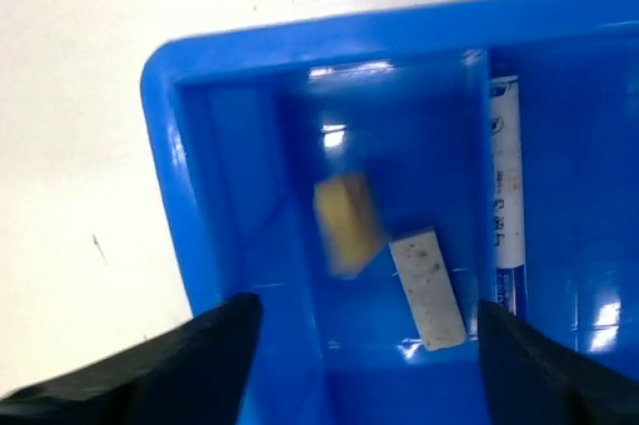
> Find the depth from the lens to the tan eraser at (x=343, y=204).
20.0 cm
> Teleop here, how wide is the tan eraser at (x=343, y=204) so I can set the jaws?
2.4 cm
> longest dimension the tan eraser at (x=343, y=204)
4.1 cm
